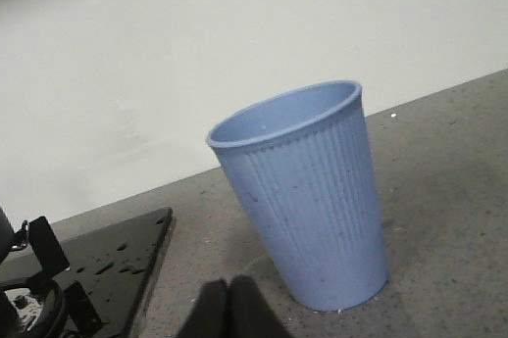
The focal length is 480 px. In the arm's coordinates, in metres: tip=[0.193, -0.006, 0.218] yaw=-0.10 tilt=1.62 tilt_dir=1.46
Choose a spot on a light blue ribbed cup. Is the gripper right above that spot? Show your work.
Light blue ribbed cup: pixel (305, 205)
Where the gripper would land: below the image
Gap right in the image ≈ 0.028 m
Gap up in the image ≈ 0.108 m
Image right, in the arm's axes = (cos(yaw), sin(yaw)) = (cos(-0.10), sin(-0.10)) = (0.995, -0.100)
Image up, in the arm's axes = (-sin(yaw), cos(yaw)) = (0.100, 0.995)
Move = gap right × image right + gap up × image up = 0.028 × (0.995, -0.100) + 0.108 × (0.100, 0.995) = (0.039, 0.105) m
New position = tip + move = (0.193, -0.006) + (0.039, 0.105) = (0.232, 0.099) m
Distance to move = √(0.039² + 0.105²) = 0.112 m
Lined up (within 0.02 m)? 0.112 ≥ 0.02, so no
